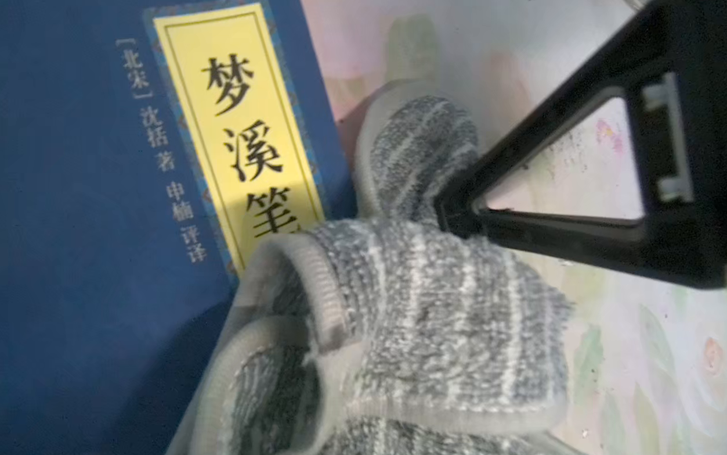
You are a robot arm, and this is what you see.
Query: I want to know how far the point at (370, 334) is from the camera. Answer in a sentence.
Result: I'd say 9 centimetres.
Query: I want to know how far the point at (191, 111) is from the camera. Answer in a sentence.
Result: I'd say 11 centimetres.
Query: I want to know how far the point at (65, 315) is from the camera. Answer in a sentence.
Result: I'd say 8 centimetres.
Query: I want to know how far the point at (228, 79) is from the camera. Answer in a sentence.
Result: I'd say 12 centimetres.
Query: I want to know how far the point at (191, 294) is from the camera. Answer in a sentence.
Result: I'd say 10 centimetres.
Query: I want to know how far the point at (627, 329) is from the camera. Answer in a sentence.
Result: I'd say 22 centimetres.
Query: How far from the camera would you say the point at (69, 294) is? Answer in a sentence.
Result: I'd estimate 8 centimetres.
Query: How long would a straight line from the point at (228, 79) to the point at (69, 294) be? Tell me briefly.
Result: Looks like 7 centimetres.
